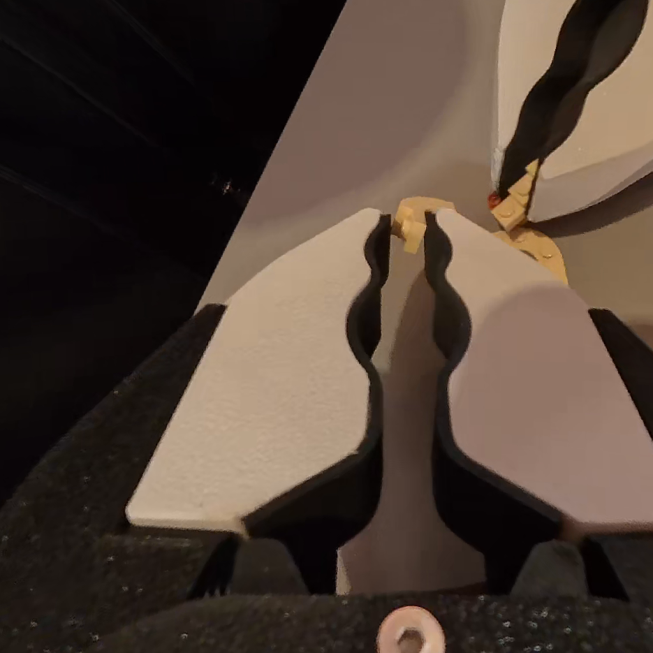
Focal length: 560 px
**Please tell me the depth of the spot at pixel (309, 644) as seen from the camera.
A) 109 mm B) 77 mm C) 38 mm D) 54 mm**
D) 54 mm

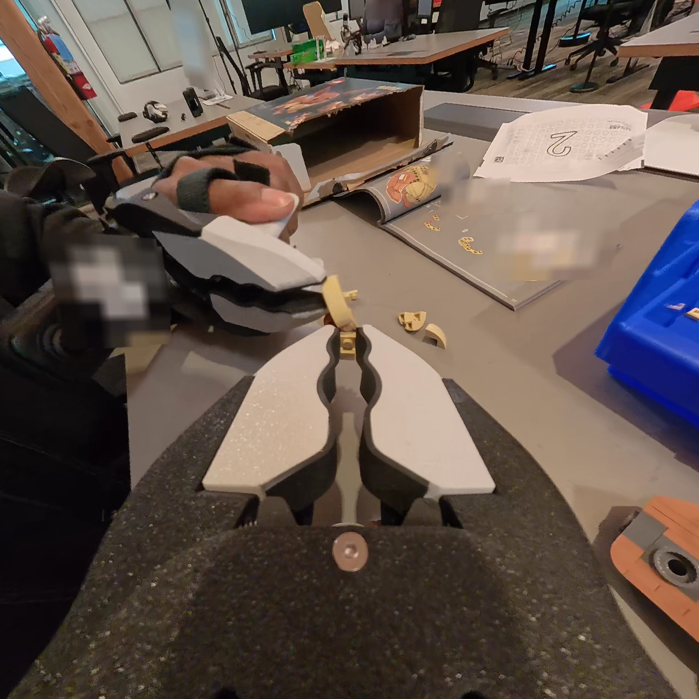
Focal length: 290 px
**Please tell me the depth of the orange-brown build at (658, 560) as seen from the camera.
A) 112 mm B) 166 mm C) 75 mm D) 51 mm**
A) 112 mm

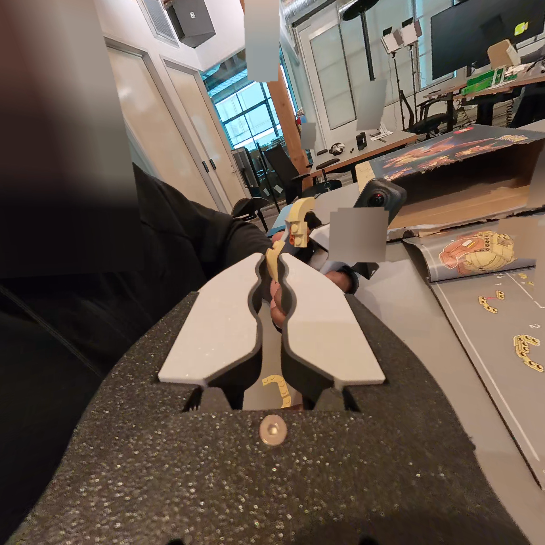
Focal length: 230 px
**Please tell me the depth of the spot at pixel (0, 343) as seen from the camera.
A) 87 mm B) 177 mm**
B) 177 mm

